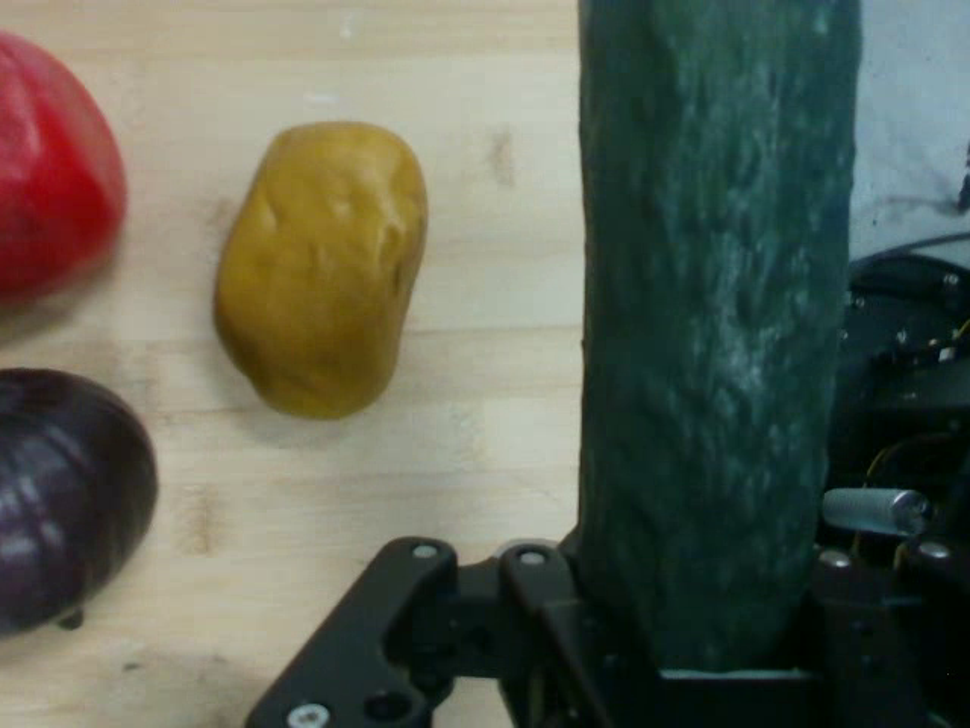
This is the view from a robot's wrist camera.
Prompt: Would the yellow-brown potato need a longer hook than the cucumber to pull it in to the camera?
Response: yes

Prompt: If the cucumber gets towed away from the middle of the image, which side goes last, right or left?
Response: left

Prompt: Considering only the cucumber and the red pepper at (44, 166), is the cucumber in the foreground or the background?
Response: the foreground

Prompt: If this image had been mistakenly mirrored left-to-right, on which side of the red pepper at (44, 166) would the cucumber appear, left or right?
Response: left

Prompt: Someone faces the lens and wants the red pepper at (44, 166). Starting from the yellow-brown potato, which way should they reach, their right or left?
Response: right

Prompt: Would a gripper nudging the yellow-brown potato straight to the image's closest side edge push it left or right?
Response: left

